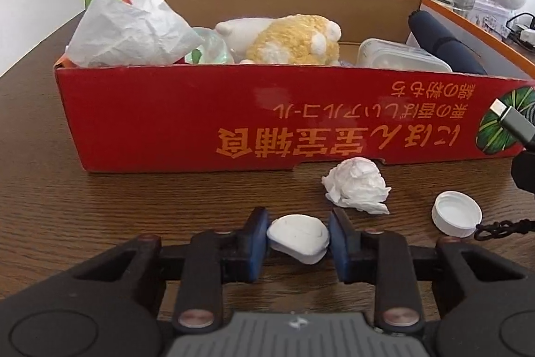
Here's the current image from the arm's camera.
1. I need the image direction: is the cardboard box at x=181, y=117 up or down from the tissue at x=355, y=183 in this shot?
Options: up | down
up
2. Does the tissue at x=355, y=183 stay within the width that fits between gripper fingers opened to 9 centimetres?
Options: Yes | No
Yes
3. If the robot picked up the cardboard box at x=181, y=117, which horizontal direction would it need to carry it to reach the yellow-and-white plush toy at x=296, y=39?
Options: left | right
right
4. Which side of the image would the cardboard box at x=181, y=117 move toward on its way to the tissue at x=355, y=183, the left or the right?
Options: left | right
right
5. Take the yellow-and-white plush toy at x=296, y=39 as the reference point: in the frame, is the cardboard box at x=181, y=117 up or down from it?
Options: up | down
down
